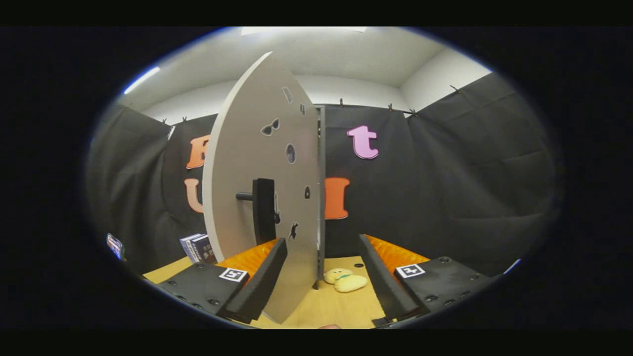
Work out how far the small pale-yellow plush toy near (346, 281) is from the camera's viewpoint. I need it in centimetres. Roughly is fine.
The small pale-yellow plush toy near (346, 281) is at a depth of 64 centimetres.
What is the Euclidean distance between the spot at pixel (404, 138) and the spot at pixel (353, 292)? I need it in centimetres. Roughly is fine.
The distance of the spot at pixel (404, 138) from the spot at pixel (353, 292) is about 114 centimetres.
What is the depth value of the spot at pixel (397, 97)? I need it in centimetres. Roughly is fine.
The spot at pixel (397, 97) appears at a camera distance of 194 centimetres.
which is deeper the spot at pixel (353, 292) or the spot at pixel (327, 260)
Between the spot at pixel (353, 292) and the spot at pixel (327, 260), the one lying at greater depth is the spot at pixel (327, 260).
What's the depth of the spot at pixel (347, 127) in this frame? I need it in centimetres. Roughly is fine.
The spot at pixel (347, 127) sits 99 centimetres from the camera.
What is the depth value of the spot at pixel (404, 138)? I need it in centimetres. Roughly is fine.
The range from the camera to the spot at pixel (404, 138) is 100 centimetres.
